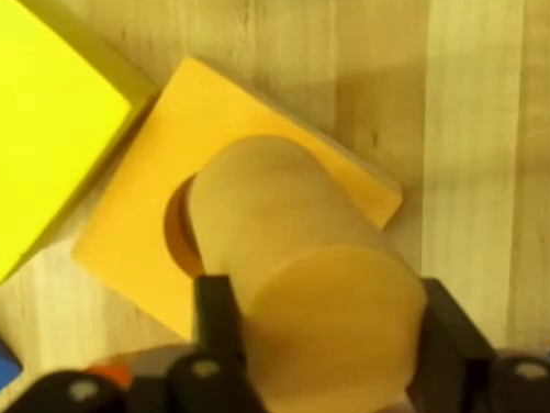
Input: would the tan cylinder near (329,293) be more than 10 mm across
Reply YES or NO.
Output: YES
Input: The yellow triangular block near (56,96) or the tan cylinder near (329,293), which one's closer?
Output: tan cylinder
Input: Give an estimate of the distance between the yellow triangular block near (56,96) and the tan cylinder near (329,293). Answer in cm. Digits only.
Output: 11.4
